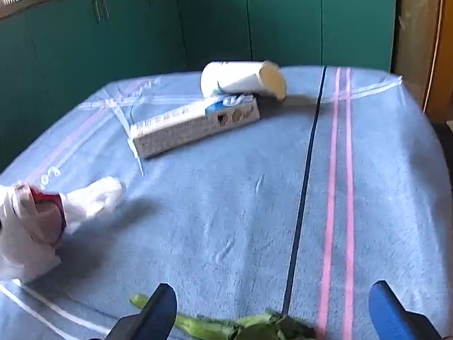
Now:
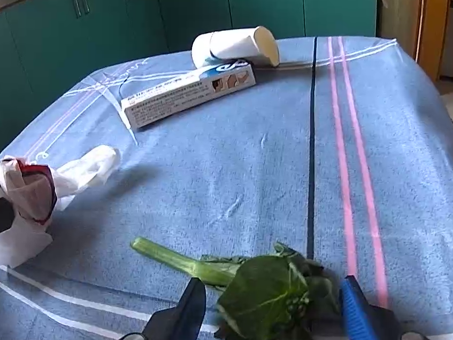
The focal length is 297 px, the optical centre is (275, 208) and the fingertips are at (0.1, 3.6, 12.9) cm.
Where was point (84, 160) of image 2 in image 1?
[92, 189]
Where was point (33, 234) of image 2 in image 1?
[43, 254]
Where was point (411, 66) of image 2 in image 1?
[412, 110]
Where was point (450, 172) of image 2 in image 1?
[431, 229]
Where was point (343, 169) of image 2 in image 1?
[330, 218]
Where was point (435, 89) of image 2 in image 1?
[433, 134]
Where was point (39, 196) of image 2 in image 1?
[50, 223]
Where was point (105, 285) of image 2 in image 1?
[107, 310]
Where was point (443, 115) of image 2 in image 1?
[437, 164]
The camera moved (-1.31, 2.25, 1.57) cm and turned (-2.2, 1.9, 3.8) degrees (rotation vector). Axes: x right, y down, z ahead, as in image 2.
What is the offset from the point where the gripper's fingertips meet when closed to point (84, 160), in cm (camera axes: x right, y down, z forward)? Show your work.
Same point in image 1: (92, 189)
Lens distortion: too large to triangulate
Depth ≈ 18.1 cm
Right of the camera ≈ -13.9 cm
Down from the camera ≈ -3.5 cm
From the fingertips = (right, down, depth) - fingertips = (-13.9, -3.5, 18.1) - (0.1, 3.6, 12.9) = (-14.0, -7.1, 5.2) cm
Between the fingers? no
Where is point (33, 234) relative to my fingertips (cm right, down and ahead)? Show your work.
Same point in image 1: (43, 254)
Lens distortion: too large to triangulate
Depth ≈ 14.0 cm
Right of the camera ≈ -15.3 cm
Down from the camera ≈ 1.6 cm
From the fingertips = (right, down, depth) - fingertips = (-15.3, 1.6, 14.0) - (0.1, 3.6, 12.9) = (-15.4, -2.0, 1.1) cm
Between the fingers? no
